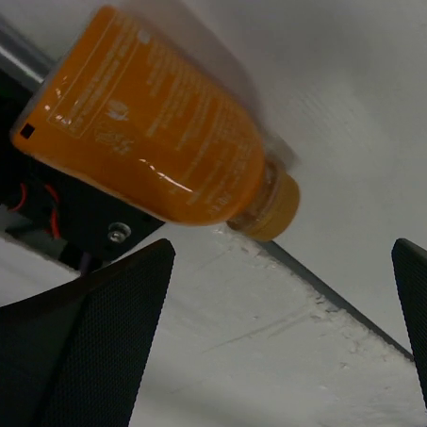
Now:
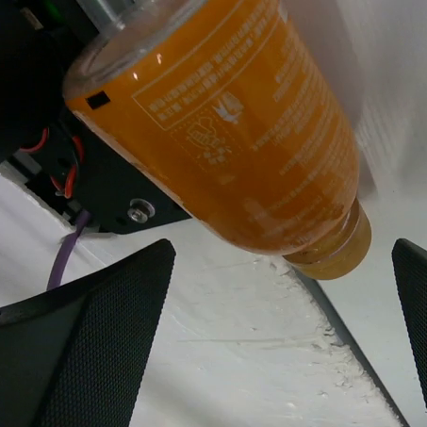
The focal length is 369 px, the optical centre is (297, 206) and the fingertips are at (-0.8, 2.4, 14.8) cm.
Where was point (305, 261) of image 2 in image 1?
[248, 223]
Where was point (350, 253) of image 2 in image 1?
[280, 206]
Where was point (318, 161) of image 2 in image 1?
[206, 134]
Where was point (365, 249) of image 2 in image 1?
[295, 202]
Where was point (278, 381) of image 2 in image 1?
[300, 365]
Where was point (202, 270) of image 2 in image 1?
[191, 273]
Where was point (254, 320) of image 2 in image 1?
[253, 309]
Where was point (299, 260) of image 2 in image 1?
[242, 224]
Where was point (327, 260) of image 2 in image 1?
[264, 217]
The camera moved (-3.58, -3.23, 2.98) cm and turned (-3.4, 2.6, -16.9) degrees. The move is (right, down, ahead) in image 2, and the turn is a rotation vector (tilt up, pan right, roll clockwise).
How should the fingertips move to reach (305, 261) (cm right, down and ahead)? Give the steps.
Match in image 1: (248, 223)
Lens distortion: small
With the camera's turn undone = (248, 223) rotated by (3.4, -2.6, 16.9) degrees = (231, 184)
Disparity in y = 184 - 261 = -77 px
Pixels from centre = 184 - 206 = -22 px
Depth = (focal length * move down - pixels from centre * move ahead) / disparity = (369 * (-3.23) - (-22) * 2.98) / (-77) = (-1191.87 - (-65.56)) / (-77) = -1126.31 / (-77) = 14.6 cm
Right of the camera = (x - centre x) * depth / focal length = (305 - 297) * 14.6 / 369 = 0.3 cm
Down from the camera = (y - centre y) * depth / focal length = (261 - 206) * 14.6 / 369 = 2.2 cm
Offset = (right, down, depth) - fingertips = (0.3, 2.2, 14.6) - (-0.8, 2.4, 14.8) = (1.1, -0.2, -0.2) cm
Would closing now pinch that exact spot? yes
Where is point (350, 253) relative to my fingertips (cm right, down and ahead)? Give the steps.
Match in image 1: (280, 206)
Lens distortion: small
With the camera's turn undone = (280, 206) rotated by (3.4, -2.6, 16.9) degrees = (267, 177)
Disparity in x = 267 - 350 = -83 px
Pixels from centre = 267 - 297 = -30 px
Depth = (focal length * move right - pixels from centre * move ahead) / disparity = (369 * (-3.58) - (-30) * 2.98) / (-83) = (-1321.02 - (-89.4)) / (-83) = -1231.62 / (-83) = 14.8 cm
Right of the camera = (x - centre x) * depth / focal length = (350 - 297) * 14.8 / 369 = 2.1 cm
Down from the camera = (y - centre y) * depth / focal length = (253 - 206) * 14.8 / 369 = 1.9 cm
Offset = (right, down, depth) - fingertips = (2.1, 1.9, 14.8) - (-0.8, 2.4, 14.8) = (2.9, -0.5, 0.0) cm
Would closing now pinch that exact spot? maybe
